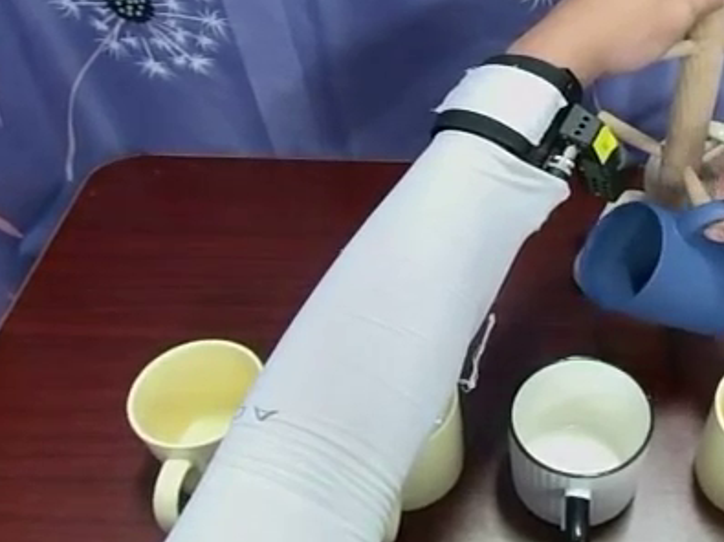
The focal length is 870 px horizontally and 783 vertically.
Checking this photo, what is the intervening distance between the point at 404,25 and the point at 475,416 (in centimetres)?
32.9

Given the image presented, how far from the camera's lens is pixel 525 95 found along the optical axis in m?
0.397

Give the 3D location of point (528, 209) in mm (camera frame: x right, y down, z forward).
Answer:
(78, -32, 403)

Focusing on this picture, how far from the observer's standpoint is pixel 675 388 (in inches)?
24.15

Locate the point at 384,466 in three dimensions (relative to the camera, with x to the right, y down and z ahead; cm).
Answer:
(1.1, 8.8, 37.0)

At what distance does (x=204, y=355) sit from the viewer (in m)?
0.557

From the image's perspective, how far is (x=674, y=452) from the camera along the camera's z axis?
575 mm

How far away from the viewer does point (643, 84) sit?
68.0 centimetres

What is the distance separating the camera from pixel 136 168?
0.853m

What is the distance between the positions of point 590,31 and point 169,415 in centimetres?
34.0

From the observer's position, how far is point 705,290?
0.515 m

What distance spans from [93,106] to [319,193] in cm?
20.8

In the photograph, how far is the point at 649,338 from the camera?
656 mm

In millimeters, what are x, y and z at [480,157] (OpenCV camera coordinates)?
(54, -58, 396)

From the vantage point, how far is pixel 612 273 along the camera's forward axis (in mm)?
558
